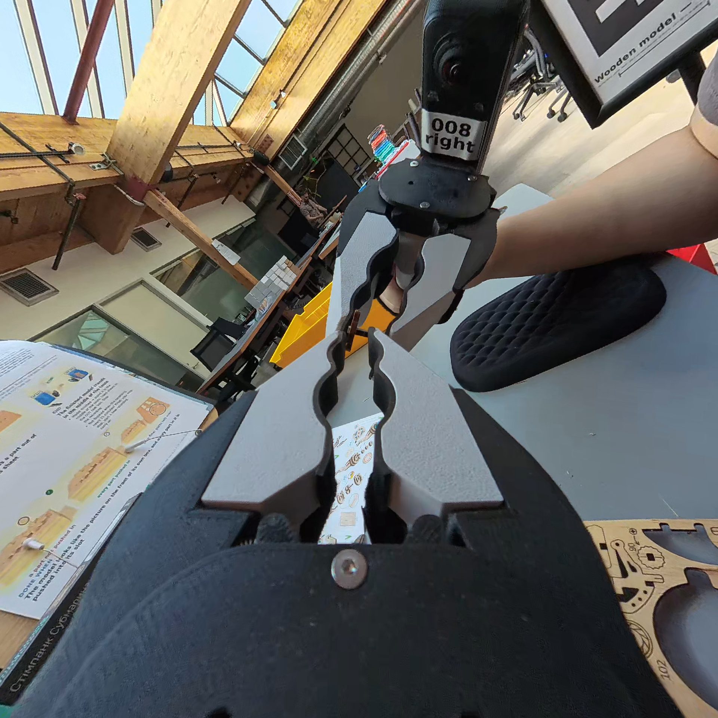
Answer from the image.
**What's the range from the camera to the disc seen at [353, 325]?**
15.1 centimetres.

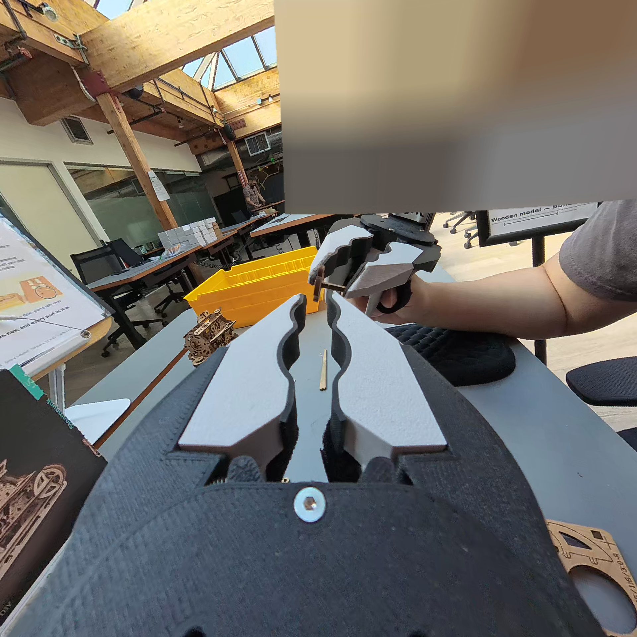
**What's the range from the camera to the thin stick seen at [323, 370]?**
39.2 centimetres.

